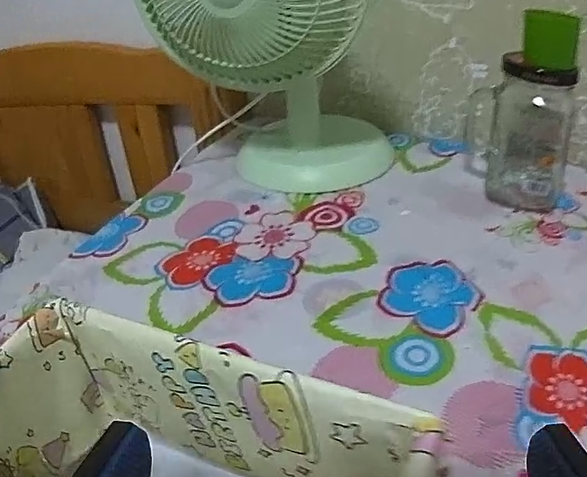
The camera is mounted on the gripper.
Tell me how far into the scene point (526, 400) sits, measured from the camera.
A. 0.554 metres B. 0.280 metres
B
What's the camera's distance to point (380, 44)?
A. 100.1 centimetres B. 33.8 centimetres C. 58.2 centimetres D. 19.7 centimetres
C
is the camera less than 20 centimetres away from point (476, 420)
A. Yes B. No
B
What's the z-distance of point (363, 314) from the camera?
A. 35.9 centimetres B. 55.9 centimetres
A
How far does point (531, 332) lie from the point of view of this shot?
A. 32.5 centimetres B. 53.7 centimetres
A
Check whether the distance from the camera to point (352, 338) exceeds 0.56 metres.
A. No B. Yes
A
